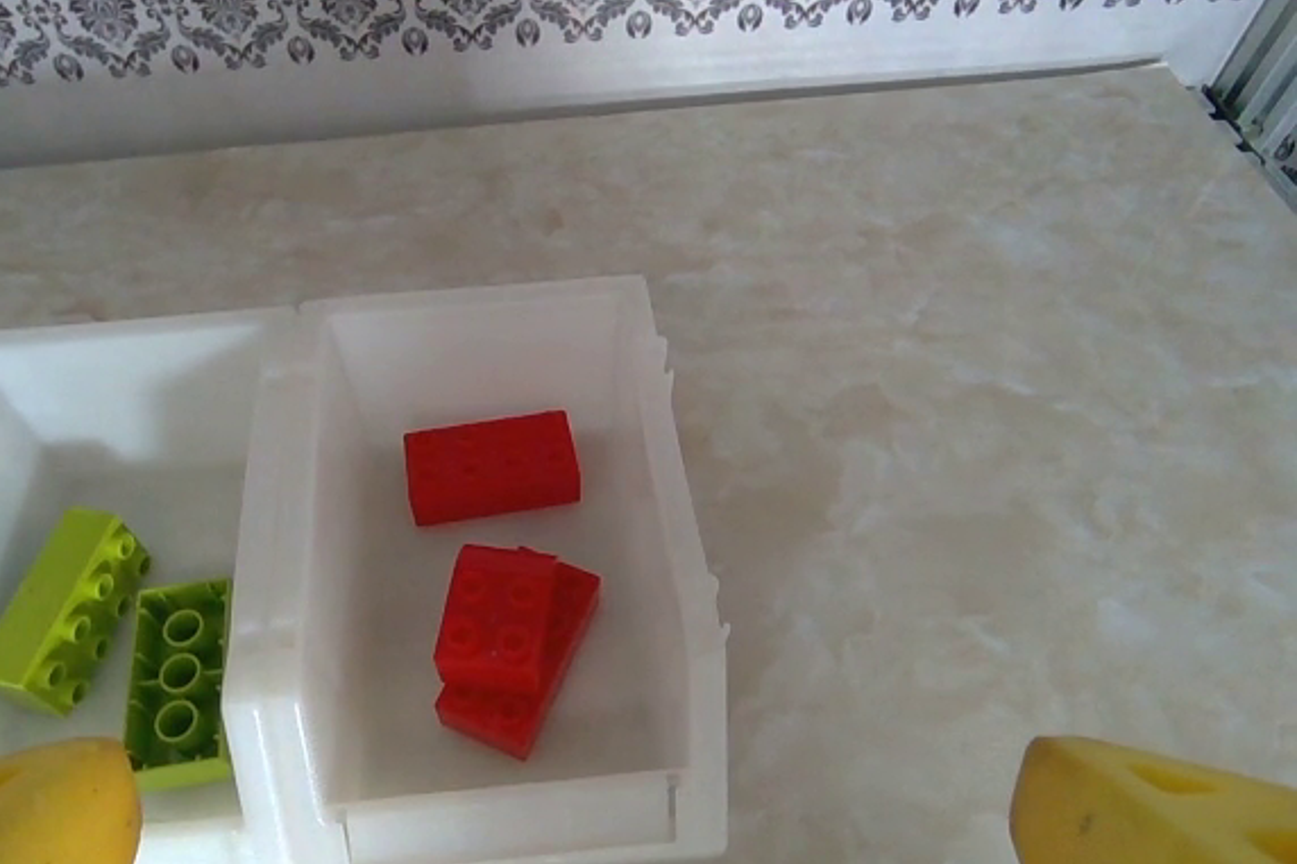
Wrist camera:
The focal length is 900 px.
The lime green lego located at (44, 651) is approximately 3 cm in width.
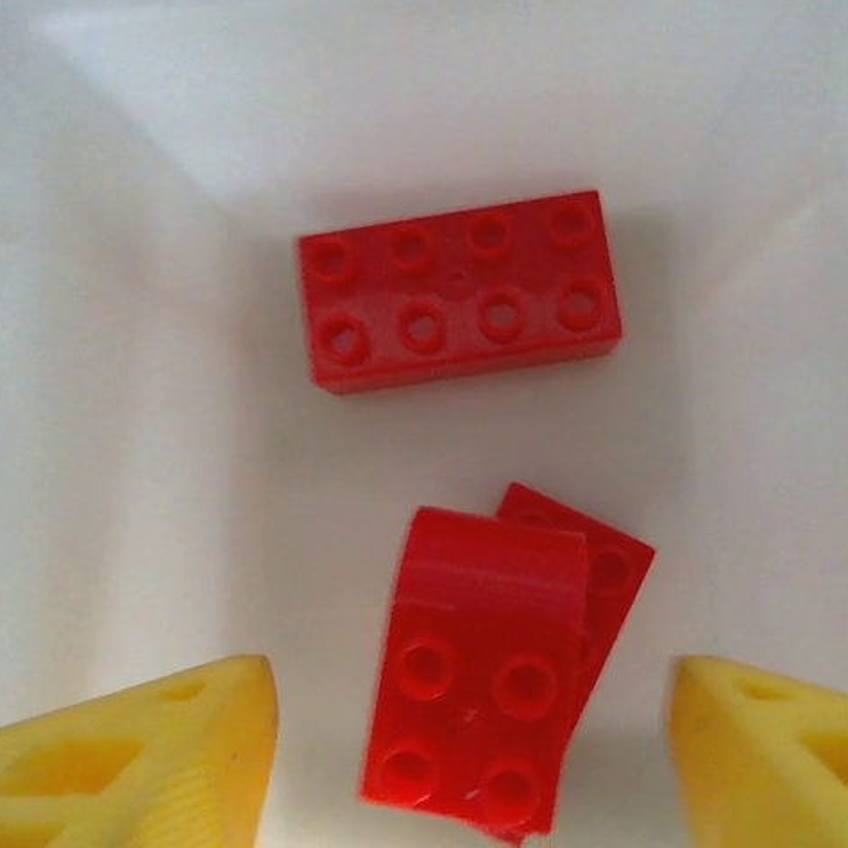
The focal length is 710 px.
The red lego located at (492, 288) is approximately 3 cm in width.
